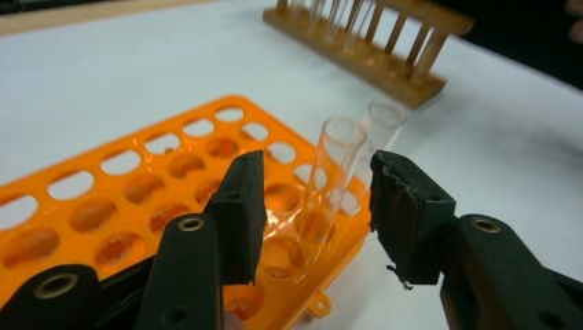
What's the depth of the point at (414, 124) in this frame? Use a full sentence.
Relative to the camera, the point at (414, 124) sits at a depth of 29.1 centimetres.
Is the point at (94, 253) nearer to the camera than the point at (290, 13), or the other way round? Use a full sentence.
Looking at the point at (290, 13) and the point at (94, 253), the camera sits closer to the point at (94, 253).
Seen from the camera, which is farther off, the point at (183, 103) or the point at (374, 202)? Use a full sentence.
As for the point at (183, 103) and the point at (374, 202), the farther away is the point at (183, 103).
what is distance of the point at (286, 231) to the camera
Use a full sentence.
In camera coordinates, the point at (286, 231) has a depth of 13.4 centimetres.
The point at (510, 224) — depth? Use a full sentence.
The z-distance from the camera to the point at (510, 224) is 22.1 centimetres.
The point at (94, 253) and the point at (510, 224): distance? Use a full sentence.
The actual distance between the point at (94, 253) and the point at (510, 224) is close to 26.3 centimetres.
How far off is the point at (374, 202) from the point at (183, 103)? Use a full sentence.
The point at (183, 103) and the point at (374, 202) are 21.5 centimetres apart.
What's the 3D distance the point at (290, 13) to the point at (286, 231)? Use a full sentence.
The distance separating the point at (290, 13) and the point at (286, 231) is roughly 35.0 centimetres.
